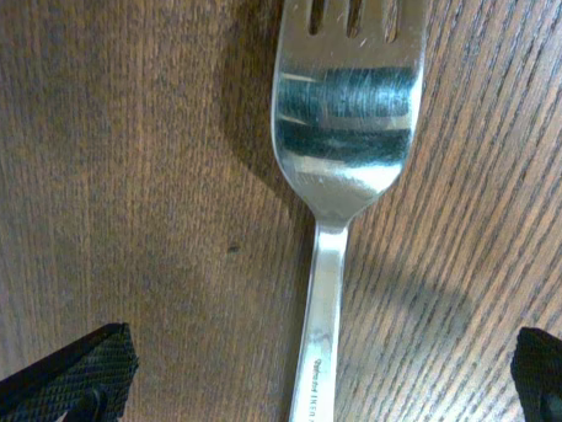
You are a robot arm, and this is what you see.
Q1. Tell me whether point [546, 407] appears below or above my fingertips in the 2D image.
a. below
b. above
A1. a

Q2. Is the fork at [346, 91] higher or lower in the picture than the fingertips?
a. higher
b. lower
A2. a

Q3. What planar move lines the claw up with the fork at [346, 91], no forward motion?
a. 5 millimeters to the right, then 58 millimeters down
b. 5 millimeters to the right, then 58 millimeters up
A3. b

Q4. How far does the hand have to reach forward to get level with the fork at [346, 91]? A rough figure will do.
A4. 8 millimeters

